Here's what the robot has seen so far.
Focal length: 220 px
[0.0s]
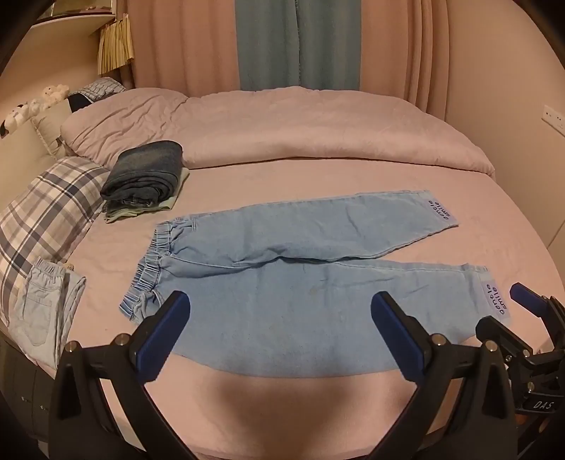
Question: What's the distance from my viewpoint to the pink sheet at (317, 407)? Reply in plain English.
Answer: It's about 18.0 centimeters away.

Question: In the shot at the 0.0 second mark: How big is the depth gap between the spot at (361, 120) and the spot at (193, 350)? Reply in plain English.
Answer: 42.8 centimeters farther.

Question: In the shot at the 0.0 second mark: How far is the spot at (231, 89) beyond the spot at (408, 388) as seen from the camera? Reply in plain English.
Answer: It's 88.2 centimeters deeper.

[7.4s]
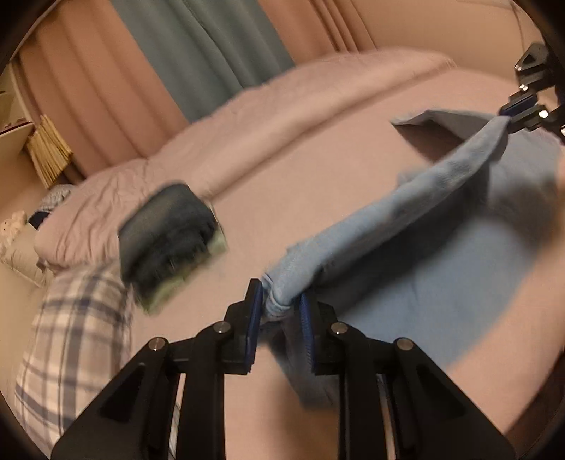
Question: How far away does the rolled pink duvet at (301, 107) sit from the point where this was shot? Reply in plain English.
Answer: Depth: 54.7 centimeters.

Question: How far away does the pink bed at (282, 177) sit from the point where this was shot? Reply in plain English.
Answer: Roughly 46.3 centimeters from the viewpoint.

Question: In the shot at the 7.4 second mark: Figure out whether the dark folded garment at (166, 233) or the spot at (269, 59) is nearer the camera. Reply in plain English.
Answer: It looks like the dark folded garment at (166, 233) is nearer.

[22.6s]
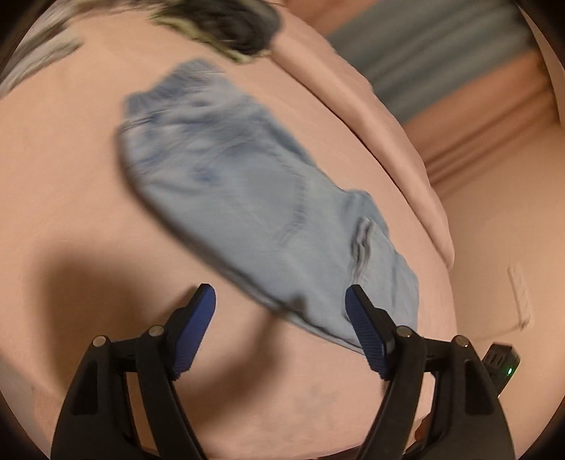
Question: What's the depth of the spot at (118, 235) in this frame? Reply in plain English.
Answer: The camera is 10.0 centimeters from the spot at (118, 235).

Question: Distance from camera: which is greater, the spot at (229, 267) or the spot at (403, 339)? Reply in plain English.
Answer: The farther one is the spot at (229, 267).

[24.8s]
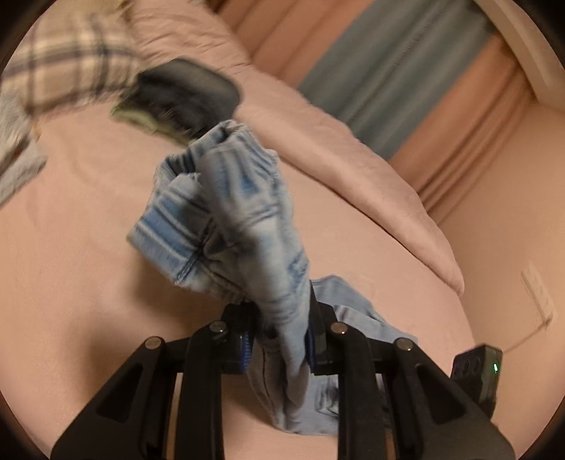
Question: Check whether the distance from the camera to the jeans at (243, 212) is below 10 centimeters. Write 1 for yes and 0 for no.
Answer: 1

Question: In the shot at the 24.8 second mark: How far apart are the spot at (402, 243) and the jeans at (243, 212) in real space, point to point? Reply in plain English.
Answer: Somewhere around 64.2 centimeters.

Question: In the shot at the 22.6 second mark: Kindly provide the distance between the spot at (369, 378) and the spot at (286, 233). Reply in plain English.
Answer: That's roughly 18.0 centimeters.

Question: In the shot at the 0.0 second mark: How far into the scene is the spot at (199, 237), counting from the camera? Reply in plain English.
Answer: Depth: 36.1 centimeters.

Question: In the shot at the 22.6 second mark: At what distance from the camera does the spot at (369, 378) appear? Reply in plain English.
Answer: 18.1 centimeters or so.

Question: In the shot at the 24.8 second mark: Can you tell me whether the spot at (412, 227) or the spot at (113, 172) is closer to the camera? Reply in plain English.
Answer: The spot at (113, 172) is nearer the lens.

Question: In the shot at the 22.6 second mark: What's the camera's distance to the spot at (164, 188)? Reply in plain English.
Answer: Around 11.2 centimeters.

